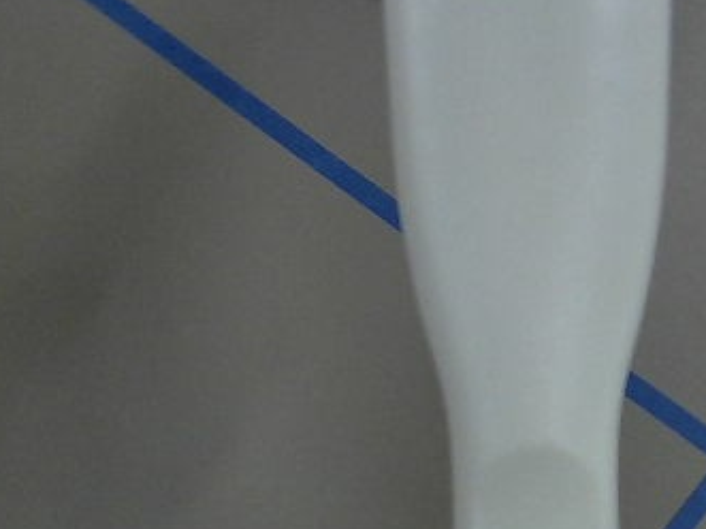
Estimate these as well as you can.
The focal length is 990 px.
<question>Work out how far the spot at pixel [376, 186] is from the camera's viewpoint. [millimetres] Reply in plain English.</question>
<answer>The spot at pixel [376, 186] appears at a camera distance of 414mm.</answer>
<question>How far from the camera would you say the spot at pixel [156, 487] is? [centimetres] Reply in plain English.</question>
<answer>Looking through the camera, the spot at pixel [156, 487] is about 43.3cm away.</answer>
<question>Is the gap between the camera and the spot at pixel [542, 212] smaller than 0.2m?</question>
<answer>yes</answer>
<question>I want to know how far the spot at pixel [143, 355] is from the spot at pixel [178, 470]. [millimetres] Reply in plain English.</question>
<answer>Straight-line distance, the spot at pixel [143, 355] to the spot at pixel [178, 470]: 52mm.</answer>
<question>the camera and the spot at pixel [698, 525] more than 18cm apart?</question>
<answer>yes</answer>
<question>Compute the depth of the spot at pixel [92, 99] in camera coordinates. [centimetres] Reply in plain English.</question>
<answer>From the lens, the spot at pixel [92, 99] is about 43.3cm away.</answer>
